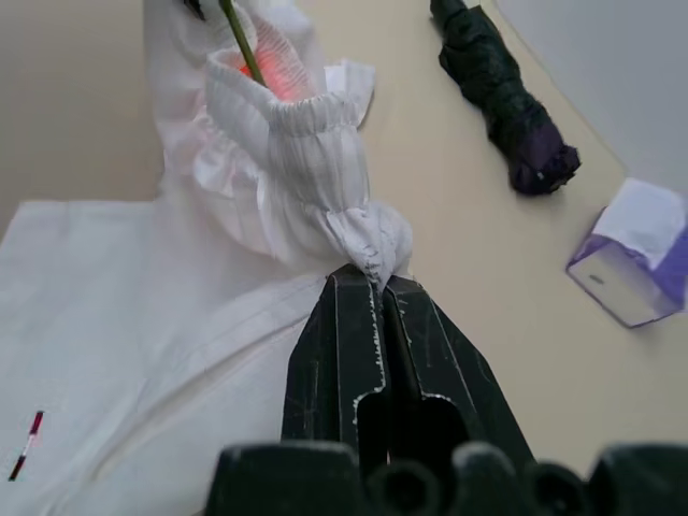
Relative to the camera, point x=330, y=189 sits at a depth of 92 millimetres.
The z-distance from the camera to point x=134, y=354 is 266 millimetres.
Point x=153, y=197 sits 316 millimetres from the camera.
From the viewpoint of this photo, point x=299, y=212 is 104 millimetres away.
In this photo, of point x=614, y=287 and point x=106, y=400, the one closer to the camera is point x=106, y=400.
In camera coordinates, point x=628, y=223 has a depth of 417 millimetres.
